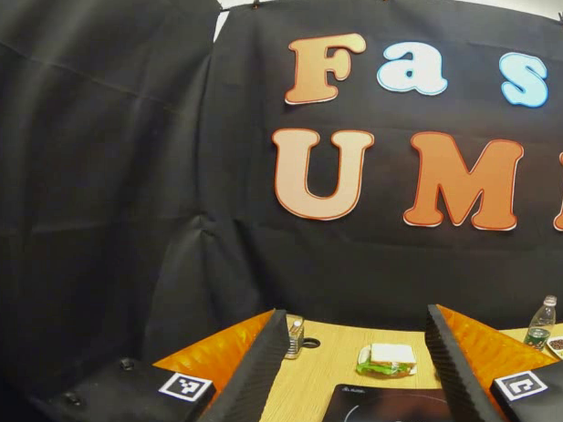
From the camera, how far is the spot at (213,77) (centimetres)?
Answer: Approx. 103.1 centimetres
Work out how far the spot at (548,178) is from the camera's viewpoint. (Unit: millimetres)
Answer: Approx. 627 millimetres
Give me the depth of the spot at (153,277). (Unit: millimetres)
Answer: Approx. 825 millimetres
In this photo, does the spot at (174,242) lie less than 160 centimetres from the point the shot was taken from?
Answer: Yep
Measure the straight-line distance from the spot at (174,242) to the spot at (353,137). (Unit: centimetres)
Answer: Approx. 69.3 centimetres
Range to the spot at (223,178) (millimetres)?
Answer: Approx. 1029 millimetres
